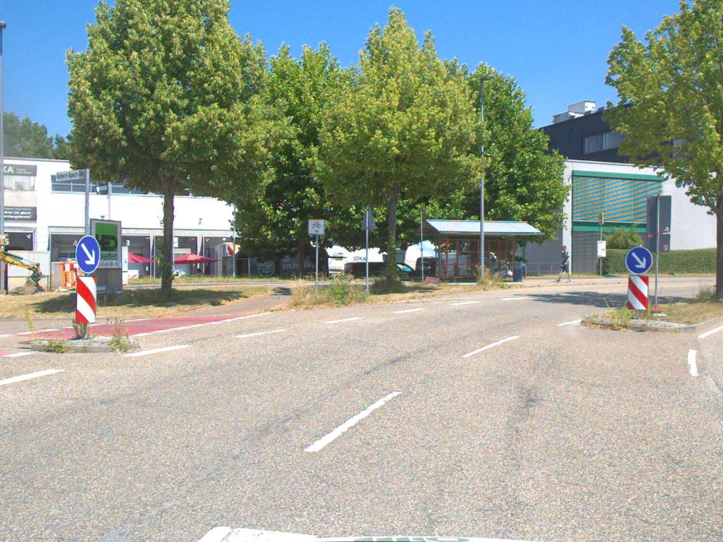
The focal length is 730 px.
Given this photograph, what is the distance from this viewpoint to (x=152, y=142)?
21.0 m

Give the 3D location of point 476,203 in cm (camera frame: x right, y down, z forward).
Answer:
(598, -336, 3789)

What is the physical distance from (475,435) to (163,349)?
6695 mm

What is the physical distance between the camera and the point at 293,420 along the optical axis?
7.00 meters

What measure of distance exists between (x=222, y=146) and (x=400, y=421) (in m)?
15.6

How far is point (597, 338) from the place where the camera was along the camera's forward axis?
46.7 ft

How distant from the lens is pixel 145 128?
20027 mm

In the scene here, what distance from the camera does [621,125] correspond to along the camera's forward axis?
21.9 meters

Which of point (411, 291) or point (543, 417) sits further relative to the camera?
point (411, 291)

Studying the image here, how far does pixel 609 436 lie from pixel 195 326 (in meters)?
11.5

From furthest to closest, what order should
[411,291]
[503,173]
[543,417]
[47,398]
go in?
[503,173]
[411,291]
[47,398]
[543,417]

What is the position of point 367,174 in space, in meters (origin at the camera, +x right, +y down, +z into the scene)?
(0.19, -3.10, 24.60)

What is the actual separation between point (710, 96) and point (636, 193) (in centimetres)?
2724

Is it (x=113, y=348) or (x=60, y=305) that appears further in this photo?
(x=60, y=305)

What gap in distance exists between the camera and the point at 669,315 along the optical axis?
18145mm

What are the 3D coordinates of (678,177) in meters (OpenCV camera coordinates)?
(9.58, -2.69, 21.85)

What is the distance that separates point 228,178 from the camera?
839 inches

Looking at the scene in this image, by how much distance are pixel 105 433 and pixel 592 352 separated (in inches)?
339

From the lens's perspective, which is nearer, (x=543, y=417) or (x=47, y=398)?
(x=543, y=417)

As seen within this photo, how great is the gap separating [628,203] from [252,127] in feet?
104

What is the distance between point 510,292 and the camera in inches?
1084

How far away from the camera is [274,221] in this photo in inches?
1311

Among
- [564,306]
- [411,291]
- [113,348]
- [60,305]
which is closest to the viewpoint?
[113,348]
